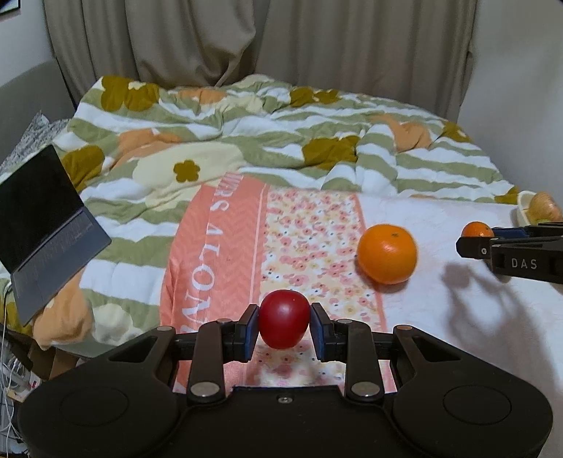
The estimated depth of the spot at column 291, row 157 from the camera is 70 cm.
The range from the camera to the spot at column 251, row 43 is 106 cm.
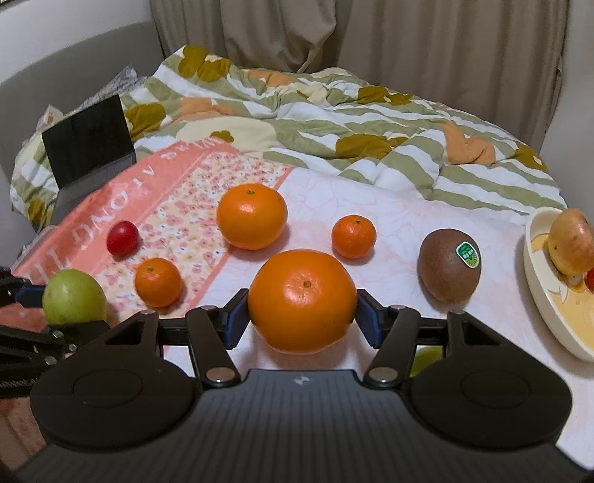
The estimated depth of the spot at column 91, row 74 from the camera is 85 cm.
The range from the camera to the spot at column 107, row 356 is 5 cm.
